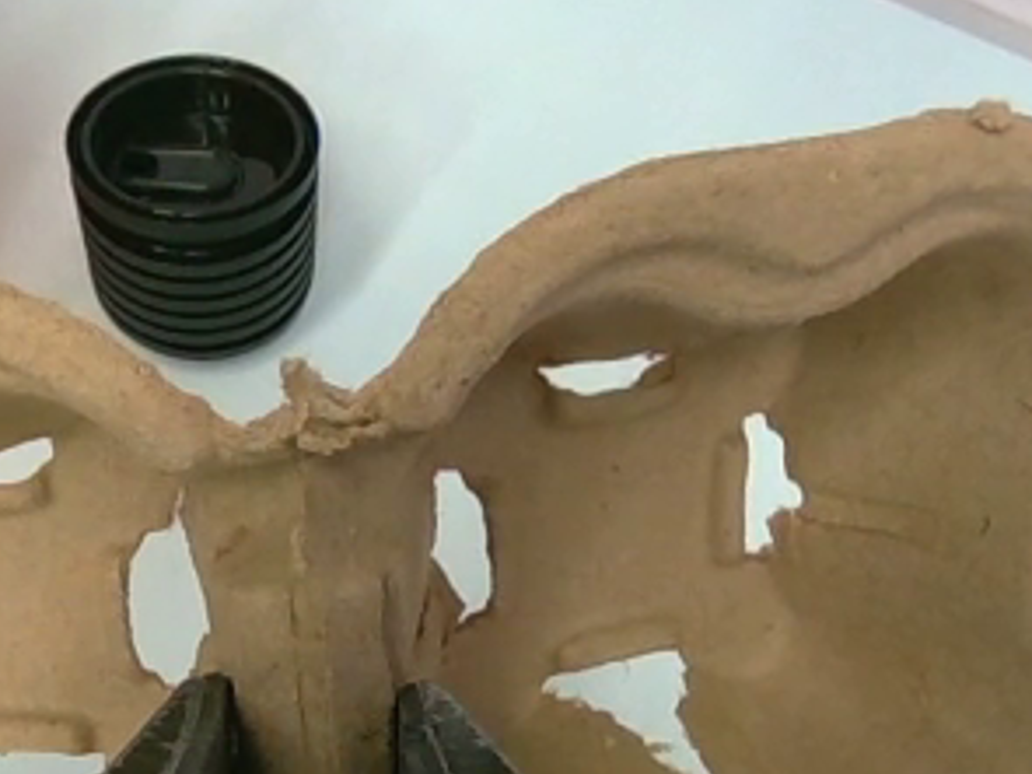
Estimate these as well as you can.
- Starting at the middle of the photo, does the path to the cardboard cup tray near (872, 509) head towards or away from the right border?
- Towards.
- Hooking the coffee cup and towing it leftward across the picture would take it which way, away from the centre or toward the centre?
- Away from the centre.
- Suppose a fan blew on the coffee cup from the side that faces the centre of the picture. Which way would it get pushed, left or right?
- Left.
